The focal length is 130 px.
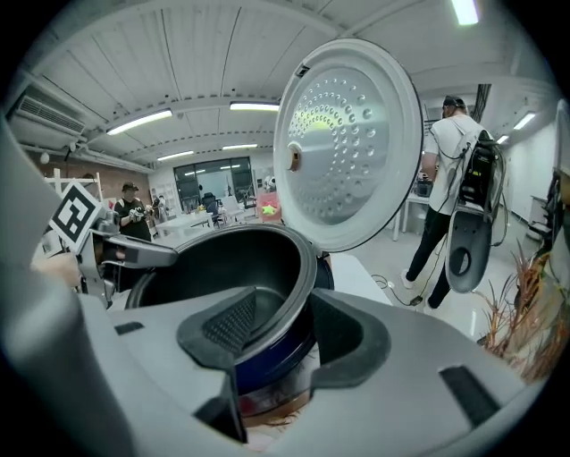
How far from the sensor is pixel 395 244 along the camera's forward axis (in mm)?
1881

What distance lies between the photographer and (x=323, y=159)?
0.154 metres

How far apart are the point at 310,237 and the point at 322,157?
109 millimetres

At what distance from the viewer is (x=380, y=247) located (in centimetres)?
188.4

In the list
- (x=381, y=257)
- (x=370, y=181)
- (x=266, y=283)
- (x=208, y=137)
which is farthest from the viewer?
(x=208, y=137)

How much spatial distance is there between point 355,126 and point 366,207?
8.0 centimetres

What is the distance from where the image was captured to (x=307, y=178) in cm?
19.5

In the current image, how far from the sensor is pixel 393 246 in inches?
72.71

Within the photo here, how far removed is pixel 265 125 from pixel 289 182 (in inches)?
171.37

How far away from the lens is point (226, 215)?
349.7 cm

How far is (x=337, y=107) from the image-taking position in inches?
4.38

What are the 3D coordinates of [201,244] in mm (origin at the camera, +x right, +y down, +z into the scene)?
(-144, 29, 210)

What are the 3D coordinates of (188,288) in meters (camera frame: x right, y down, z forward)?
(-0.153, 0.096, 0.177)

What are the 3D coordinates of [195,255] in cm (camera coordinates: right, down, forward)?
(-15.4, 4.7, 20.5)

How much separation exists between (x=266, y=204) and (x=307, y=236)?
3.245m

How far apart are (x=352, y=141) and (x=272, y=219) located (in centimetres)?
302.0

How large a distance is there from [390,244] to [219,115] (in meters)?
4.391

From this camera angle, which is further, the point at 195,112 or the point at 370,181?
the point at 195,112

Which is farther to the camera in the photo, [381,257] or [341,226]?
[381,257]

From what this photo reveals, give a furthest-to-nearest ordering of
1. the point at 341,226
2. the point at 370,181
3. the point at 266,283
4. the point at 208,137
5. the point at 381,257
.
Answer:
1. the point at 208,137
2. the point at 381,257
3. the point at 266,283
4. the point at 341,226
5. the point at 370,181

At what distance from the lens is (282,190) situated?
0.269 meters

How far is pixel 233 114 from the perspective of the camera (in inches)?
97.47

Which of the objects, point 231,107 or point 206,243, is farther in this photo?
point 231,107
